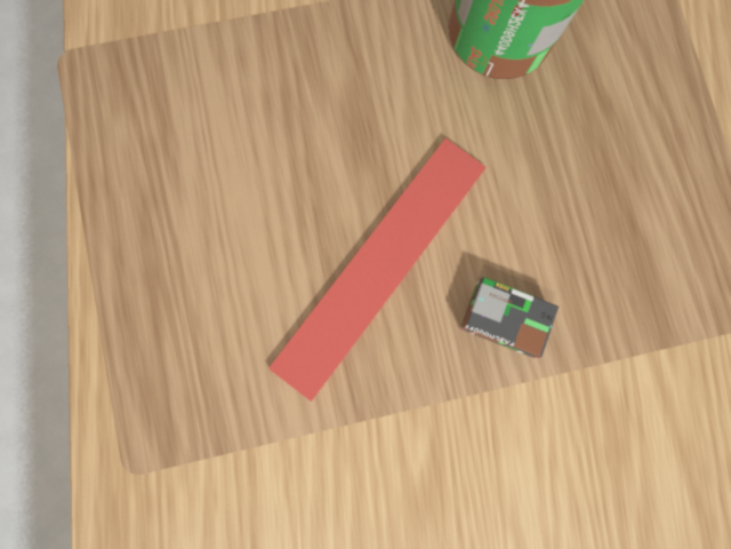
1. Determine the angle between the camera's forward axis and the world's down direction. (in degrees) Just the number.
9
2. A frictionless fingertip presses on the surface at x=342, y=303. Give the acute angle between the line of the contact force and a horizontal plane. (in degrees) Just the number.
90
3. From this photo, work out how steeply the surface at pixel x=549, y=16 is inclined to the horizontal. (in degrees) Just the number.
90
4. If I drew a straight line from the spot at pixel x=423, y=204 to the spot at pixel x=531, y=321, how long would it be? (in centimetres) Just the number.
10.2
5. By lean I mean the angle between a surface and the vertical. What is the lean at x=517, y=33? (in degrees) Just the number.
0
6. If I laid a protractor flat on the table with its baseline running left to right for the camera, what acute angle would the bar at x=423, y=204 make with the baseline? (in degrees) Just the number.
53
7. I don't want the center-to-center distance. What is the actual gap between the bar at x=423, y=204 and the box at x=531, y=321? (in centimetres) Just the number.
3.9
